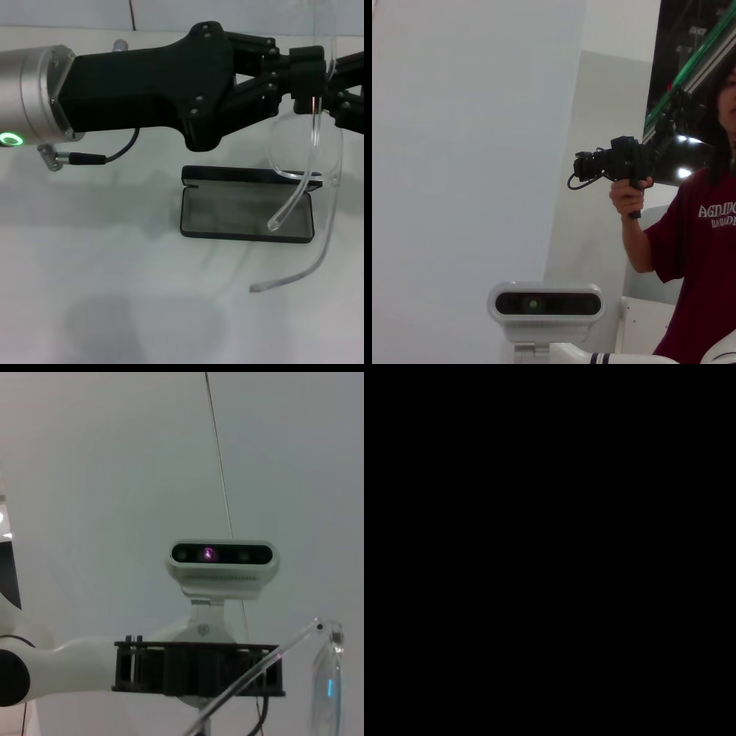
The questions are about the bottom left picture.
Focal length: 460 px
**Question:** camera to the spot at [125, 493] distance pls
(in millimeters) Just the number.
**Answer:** 823

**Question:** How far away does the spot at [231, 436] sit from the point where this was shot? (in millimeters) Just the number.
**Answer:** 809

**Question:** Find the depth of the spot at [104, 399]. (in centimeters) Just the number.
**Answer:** 83

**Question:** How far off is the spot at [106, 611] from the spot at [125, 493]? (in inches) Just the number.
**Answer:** 8

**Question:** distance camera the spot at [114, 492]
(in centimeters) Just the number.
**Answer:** 82

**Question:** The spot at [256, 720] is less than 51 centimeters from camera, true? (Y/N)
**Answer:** N

